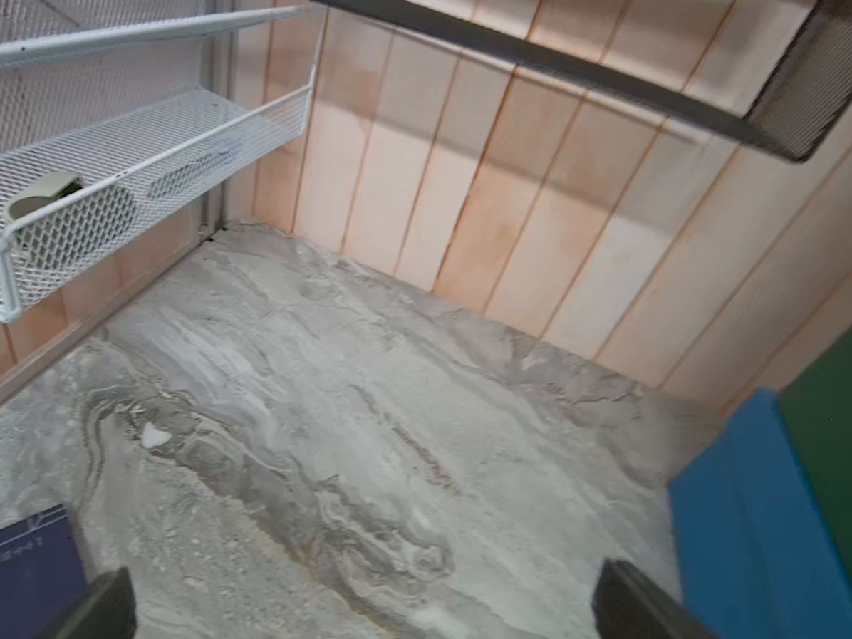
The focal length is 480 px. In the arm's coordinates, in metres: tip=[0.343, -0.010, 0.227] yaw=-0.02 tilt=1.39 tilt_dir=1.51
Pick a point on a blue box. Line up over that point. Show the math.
Blue box: at (768, 579)
Going straight down, the gripper lands: below the picture
Gap right in the picture ≈ 0.274 m
Gap up in the picture ≈ 0.090 m
Picture right, in the arm's axes = (cos(yaw), sin(yaw)) = (cos(-0.02), sin(-0.02)) = (1.000, -0.020)
Picture up, in the arm's axes = (-sin(yaw), cos(yaw)) = (0.020, 1.000)
Move = gap right × picture right + gap up × picture up = 0.274 × (1.000, -0.020) + 0.090 × (0.020, 1.000) = (0.276, 0.085) m
New position = tip + move = (0.343, -0.010) + (0.276, 0.085) = (0.619, 0.075) m
Length of the move = √(0.276² + 0.085²) = 0.289 m
Lined up before the move (within 0.02 m)? 0.289 ≥ 0.02, so no
